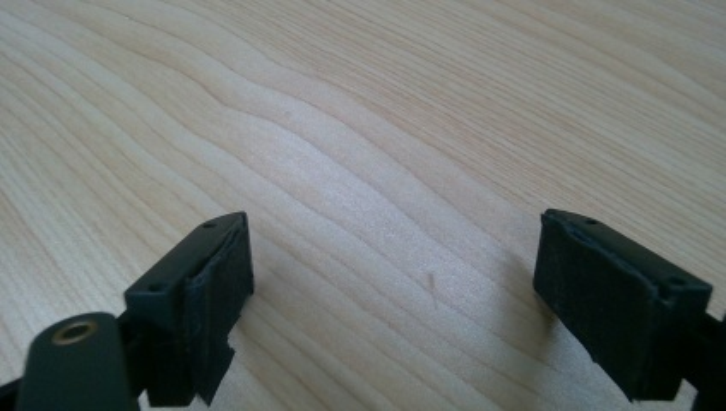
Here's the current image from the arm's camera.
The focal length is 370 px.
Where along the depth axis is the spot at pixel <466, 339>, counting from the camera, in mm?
97 mm
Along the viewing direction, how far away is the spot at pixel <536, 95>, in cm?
13.9 cm
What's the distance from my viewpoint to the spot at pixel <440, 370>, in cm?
9.3 cm
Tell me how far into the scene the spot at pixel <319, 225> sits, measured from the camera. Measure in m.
0.113 m
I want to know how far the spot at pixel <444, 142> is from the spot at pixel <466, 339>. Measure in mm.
64 mm
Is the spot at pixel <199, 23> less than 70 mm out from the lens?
No
